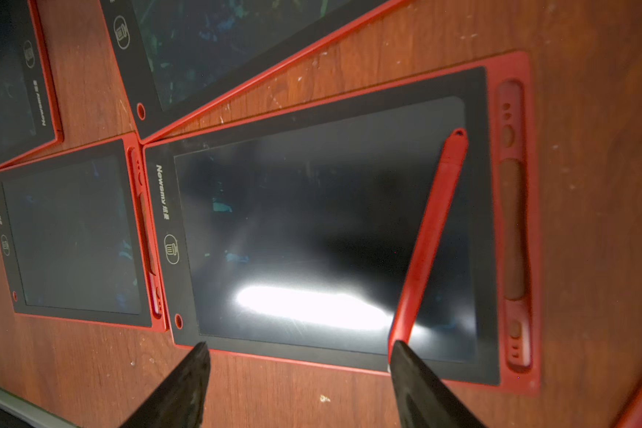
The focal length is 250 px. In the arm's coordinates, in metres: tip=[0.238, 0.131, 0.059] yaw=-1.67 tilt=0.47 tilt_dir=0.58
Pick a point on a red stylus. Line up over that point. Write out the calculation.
Red stylus: at (454, 150)
Spot straight below the gripper: (332, 303)
Offset right in the image ~ 0.057 m
Offset up in the image ~ 0.077 m
Image right, in the arm's axes = (cos(yaw), sin(yaw)) = (cos(-1.67), sin(-1.67)) = (-0.099, -0.995)
Image up, in the arm's axes = (-sin(yaw), cos(yaw)) = (0.995, -0.099)
Move = offset right * image right + offset up * image up = 0.057 * (-0.099, -0.995) + 0.077 * (0.995, -0.099) = (0.071, -0.064) m
Target = tip + move = (0.238, 0.131) + (0.071, -0.064) = (0.309, 0.067) m
Length of the move = sqrt(0.071**2 + (-0.064)**2) = 0.096 m
Lined up to begin with (within 0.02 m)? 0.096 >= 0.02, so no
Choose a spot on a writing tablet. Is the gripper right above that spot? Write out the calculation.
Writing tablet: at (68, 211)
Spot straight below the gripper: (332, 303)
Offset right in the image ~ -0.229 m
Offset up in the image ~ 0.042 m
Image right, in the arm's axes = (cos(yaw), sin(yaw)) = (cos(-1.67), sin(-1.67)) = (-0.099, -0.995)
Image up, in the arm's axes = (-sin(yaw), cos(yaw)) = (0.995, -0.099)
Move = offset right * image right + offset up * image up = -0.229 * (-0.099, -0.995) + 0.042 * (0.995, -0.099) = (0.064, 0.224) m
Target = tip + move = (0.238, 0.131) + (0.064, 0.224) = (0.302, 0.355) m
Length of the move = sqrt(0.064**2 + 0.224**2) = 0.233 m
Lined up (within 0.02 m)? 0.233 >= 0.02, so no
